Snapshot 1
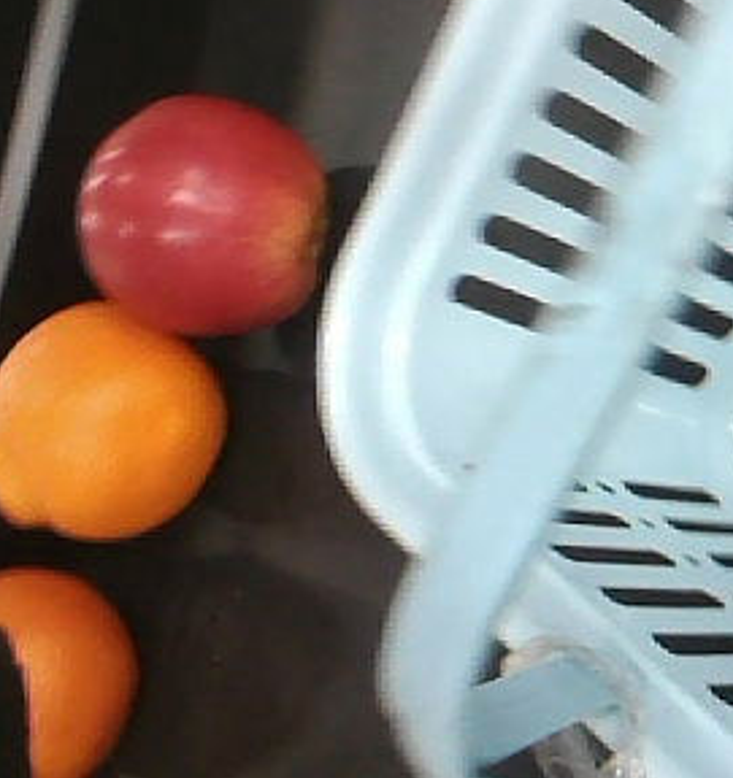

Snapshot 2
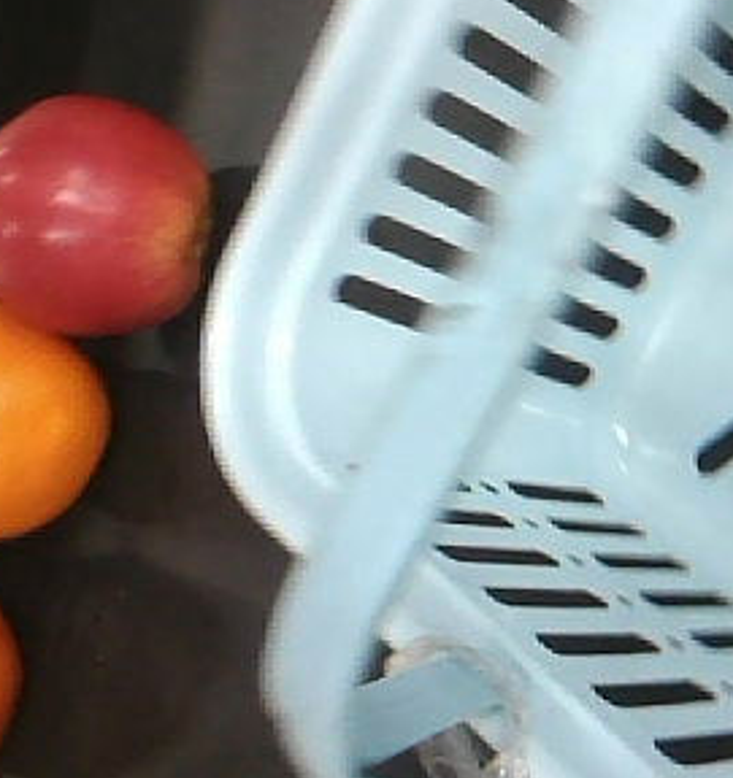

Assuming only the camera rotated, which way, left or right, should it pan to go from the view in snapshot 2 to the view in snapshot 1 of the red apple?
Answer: Left
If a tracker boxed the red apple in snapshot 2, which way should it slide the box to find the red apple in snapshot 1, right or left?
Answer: Right
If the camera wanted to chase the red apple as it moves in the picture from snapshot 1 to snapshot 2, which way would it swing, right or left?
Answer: Left
